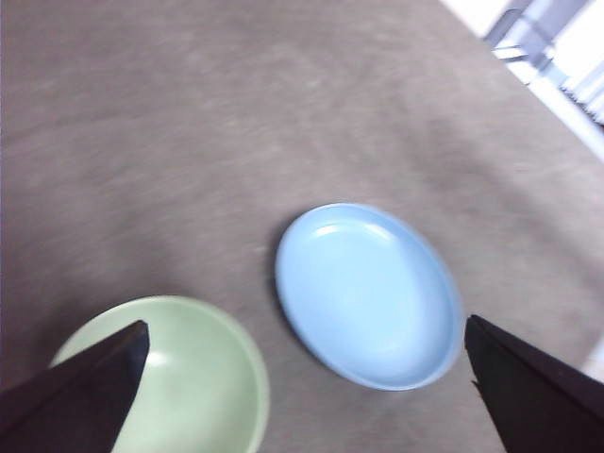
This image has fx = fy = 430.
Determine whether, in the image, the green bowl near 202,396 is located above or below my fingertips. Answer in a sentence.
In the image, the green bowl near 202,396 is below the fingertips.

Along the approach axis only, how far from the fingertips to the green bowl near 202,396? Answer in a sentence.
The forward distance from the fingertips along the gripper's axis to the green bowl near 202,396 is 163 millimetres.

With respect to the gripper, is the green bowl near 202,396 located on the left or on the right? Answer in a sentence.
Horizontally, the green bowl near 202,396 is offset from the gripper to the left.

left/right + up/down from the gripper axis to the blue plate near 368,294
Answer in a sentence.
It's 61 millimetres to the right and 151 millimetres down in the gripper's frame.

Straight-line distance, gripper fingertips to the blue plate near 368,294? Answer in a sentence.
The straight-line distance between the gripper tips and the blue plate near 368,294 is 331 millimetres.

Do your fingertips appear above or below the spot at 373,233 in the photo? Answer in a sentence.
In the photo, the fingertips are below the spot at 373,233.

